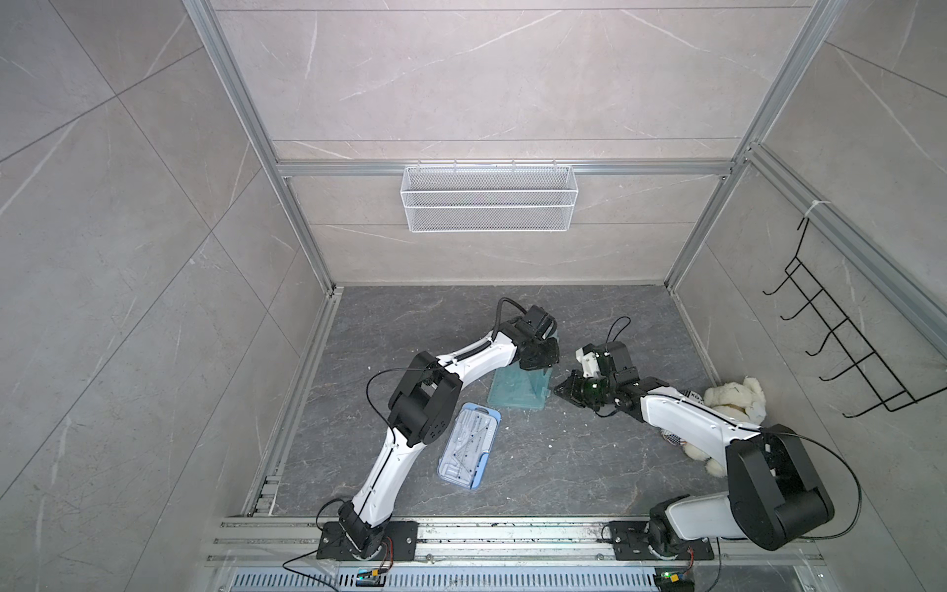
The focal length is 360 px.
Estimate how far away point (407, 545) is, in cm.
74.7
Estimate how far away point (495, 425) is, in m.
0.894
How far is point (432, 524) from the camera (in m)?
0.784
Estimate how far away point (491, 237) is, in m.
1.127
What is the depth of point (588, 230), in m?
1.109
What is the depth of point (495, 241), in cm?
114.6
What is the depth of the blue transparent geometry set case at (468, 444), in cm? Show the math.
Endpoints: (453, 484), (484, 404)
Real size ≈ 20.3 cm
Size in the image = √((484 − 453)² + (484 − 404)²) = 86 px
Distance = focal length × real size / size in the image = 360 × 20.3 / 86 = 85.0 cm
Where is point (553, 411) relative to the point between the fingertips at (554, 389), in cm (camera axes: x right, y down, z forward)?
0.8, 6.5, 4.7
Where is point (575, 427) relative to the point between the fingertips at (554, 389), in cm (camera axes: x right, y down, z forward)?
5.8, 9.9, 2.1
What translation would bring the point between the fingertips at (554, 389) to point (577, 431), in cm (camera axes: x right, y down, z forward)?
6.2, 10.8, 1.2
